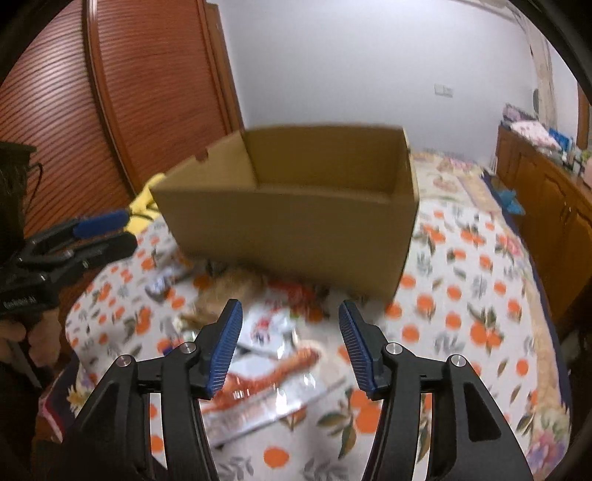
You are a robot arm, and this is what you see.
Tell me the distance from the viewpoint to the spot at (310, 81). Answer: The camera sees the spot at (310, 81) at a depth of 164.4 cm.
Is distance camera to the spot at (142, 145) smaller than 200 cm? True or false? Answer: true
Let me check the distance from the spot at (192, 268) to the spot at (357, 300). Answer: distance from the spot at (192, 268) to the spot at (357, 300) is roughly 22.1 cm
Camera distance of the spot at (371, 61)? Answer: The spot at (371, 61) appears at a camera distance of 133.7 cm.
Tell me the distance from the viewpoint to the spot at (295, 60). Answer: The spot at (295, 60) lies at roughly 153.5 cm from the camera.
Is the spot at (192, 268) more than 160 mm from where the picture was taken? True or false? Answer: true
